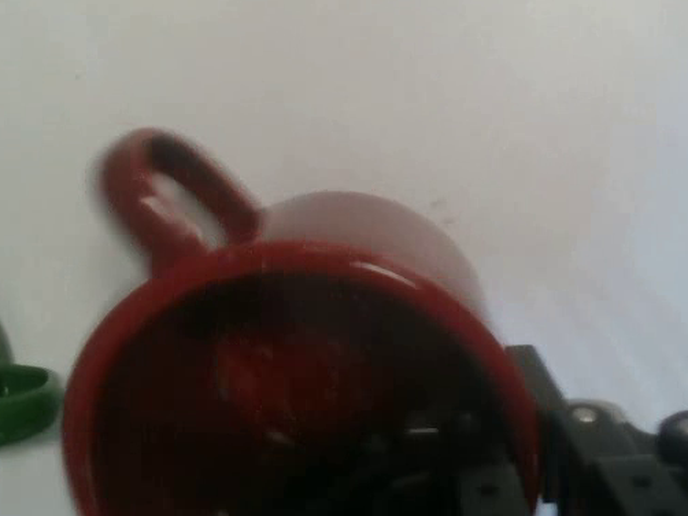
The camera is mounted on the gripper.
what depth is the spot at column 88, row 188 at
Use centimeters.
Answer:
~26.5 cm
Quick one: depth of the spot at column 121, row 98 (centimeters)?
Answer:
~26.1 cm
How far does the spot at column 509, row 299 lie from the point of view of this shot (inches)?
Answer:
~10.0 in
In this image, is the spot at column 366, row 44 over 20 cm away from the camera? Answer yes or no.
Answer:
Yes
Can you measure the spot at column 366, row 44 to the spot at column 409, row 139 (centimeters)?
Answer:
~3.1 cm
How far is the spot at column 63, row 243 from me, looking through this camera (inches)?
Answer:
~10.5 in
